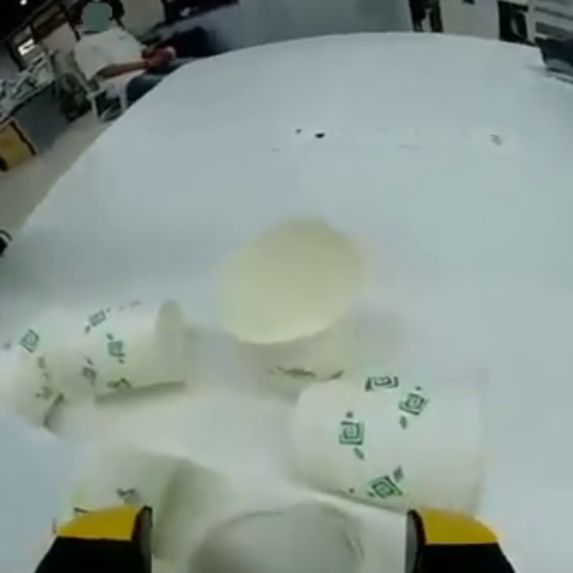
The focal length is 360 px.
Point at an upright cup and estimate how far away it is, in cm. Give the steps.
Position in the image: (294, 290)
Opposite edges: (244, 348), (360, 255)
Apparent size = sqrt((360 - 244)^2 + (348 - 255)^2) = 149 px
Real size ≈ 6.8 cm
Depth = focal length * real size / apparent size = 360 * 6.8 / 149 = 16.4 cm
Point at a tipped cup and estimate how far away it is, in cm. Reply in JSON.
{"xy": [387, 440], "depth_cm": 13.8}
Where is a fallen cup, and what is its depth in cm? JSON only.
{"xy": [94, 356], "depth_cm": 21.3}
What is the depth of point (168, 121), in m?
0.544
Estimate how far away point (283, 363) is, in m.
0.175
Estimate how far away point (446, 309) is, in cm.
22.4
